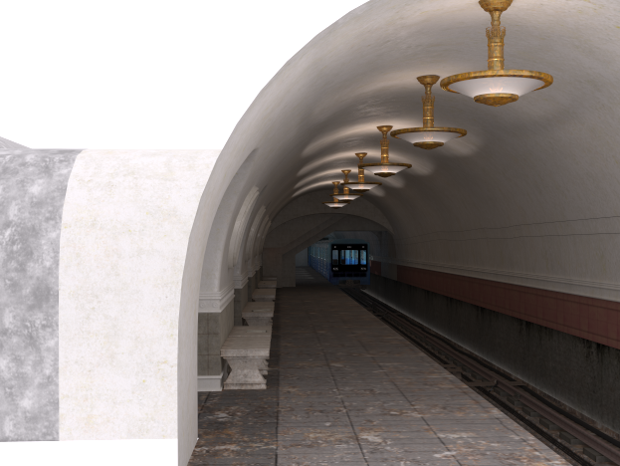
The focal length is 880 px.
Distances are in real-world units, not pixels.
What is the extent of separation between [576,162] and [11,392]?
8.18m

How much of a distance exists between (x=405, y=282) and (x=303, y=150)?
18.9 metres

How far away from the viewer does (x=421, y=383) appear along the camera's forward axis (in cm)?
1138

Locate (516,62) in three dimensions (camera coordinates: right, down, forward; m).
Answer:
(2.39, -1.98, 10.21)

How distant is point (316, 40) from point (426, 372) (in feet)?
21.7

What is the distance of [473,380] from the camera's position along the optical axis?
18337mm

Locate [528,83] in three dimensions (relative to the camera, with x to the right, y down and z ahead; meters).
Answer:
(1.91, -1.31, 7.67)

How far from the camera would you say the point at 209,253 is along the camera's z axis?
36.0ft

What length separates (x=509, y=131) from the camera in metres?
13.7

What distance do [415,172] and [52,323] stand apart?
50.0 ft

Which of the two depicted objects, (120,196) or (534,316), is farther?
(534,316)

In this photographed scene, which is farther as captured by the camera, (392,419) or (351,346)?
(351,346)

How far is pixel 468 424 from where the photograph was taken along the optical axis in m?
8.78

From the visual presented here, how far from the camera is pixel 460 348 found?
23.8 meters

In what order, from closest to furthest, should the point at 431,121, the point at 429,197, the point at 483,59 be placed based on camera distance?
the point at 483,59 → the point at 431,121 → the point at 429,197

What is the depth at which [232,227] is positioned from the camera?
1169cm

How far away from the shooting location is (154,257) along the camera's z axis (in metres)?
8.32

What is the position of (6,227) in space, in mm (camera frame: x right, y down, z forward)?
(-2840, -51, 8350)

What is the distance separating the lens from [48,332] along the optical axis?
8250mm

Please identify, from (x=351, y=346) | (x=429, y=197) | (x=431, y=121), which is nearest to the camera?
(x=431, y=121)

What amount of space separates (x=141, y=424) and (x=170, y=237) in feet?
5.80

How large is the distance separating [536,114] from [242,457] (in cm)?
681

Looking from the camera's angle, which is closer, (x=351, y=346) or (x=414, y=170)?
(x=351, y=346)
